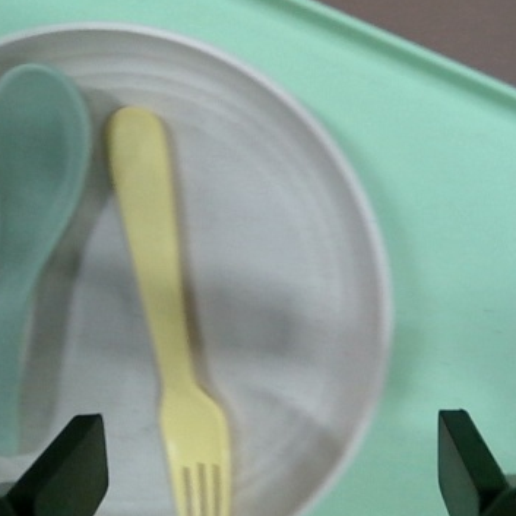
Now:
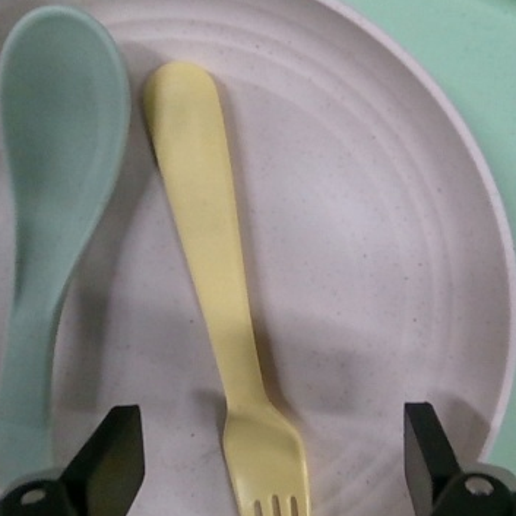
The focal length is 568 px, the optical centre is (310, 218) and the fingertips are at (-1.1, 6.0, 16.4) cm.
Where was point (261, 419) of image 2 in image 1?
[192, 399]
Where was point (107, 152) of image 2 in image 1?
[72, 179]
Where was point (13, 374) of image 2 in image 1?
out of view
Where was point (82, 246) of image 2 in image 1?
[49, 251]
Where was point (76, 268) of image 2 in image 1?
[43, 269]
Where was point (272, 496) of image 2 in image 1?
[199, 463]
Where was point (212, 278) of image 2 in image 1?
[153, 282]
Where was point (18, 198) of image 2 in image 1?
out of view
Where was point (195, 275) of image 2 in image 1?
[140, 279]
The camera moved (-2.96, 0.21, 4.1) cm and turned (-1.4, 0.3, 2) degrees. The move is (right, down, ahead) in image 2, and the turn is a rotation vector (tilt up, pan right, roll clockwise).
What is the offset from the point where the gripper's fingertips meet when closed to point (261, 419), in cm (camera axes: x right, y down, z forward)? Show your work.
In image 1: (192, 399)
Lens distortion: small
Without the rotation = (192, 399) rotated by (1.4, -0.3, -2) degrees = (196, 388)
Disparity in x = 196 - 261 = -65 px
Pixels from centre = 196 - 310 = -114 px
Depth = (focal length * move right - pixels from centre * move ahead) / disparity = (568 * (-2.96) - (-114) * 4.1) / (-65) = (-1681.28 - (-467.4)) / (-65) = -1213.88 / (-65) = 18.7 cm
Right of the camera = (x - centre x) * depth / focal length = (261 - 310) * 18.7 / 568 = -1.6 cm
Down from the camera = (y - centre y) * depth / focal length = (419 - 218) * 18.7 / 568 = 6.6 cm
From the fingertips = (right, down, depth) - fingertips = (-1.6, 6.6, 18.7) - (-1.1, 6.0, 16.4) = (-0.5, 0.6, 2.3) cm
Is that point where the fingertips would close? no
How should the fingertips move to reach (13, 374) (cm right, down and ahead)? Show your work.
In image 1: out of view, so can't triangulate
Depth: about 17.2 cm
Right of the camera = (x - centre x) * depth / focal length = (13 - 310) * 17.2 / 568 = -9.0 cm
Down from the camera = (y - centre y) * depth / focal length = (374 - 218) * 17.2 / 568 = 4.7 cm
From the fingertips = (right, down, depth) - fingertips = (-9.0, 4.7, 17.2) - (-1.1, 6.0, 16.4) = (-7.9, -1.3, 0.8) cm
Is that point where the fingertips would close? no
